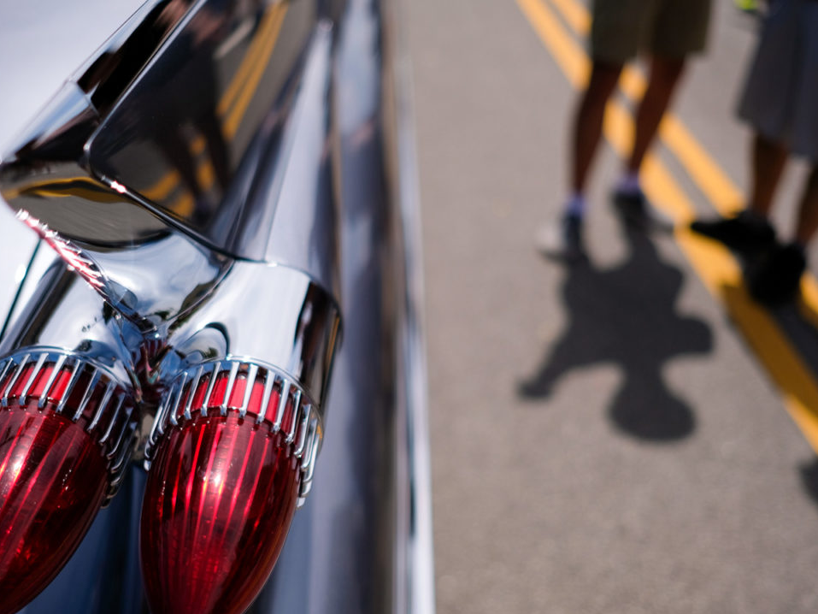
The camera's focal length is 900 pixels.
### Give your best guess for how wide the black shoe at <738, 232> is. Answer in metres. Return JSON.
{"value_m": 0.12}

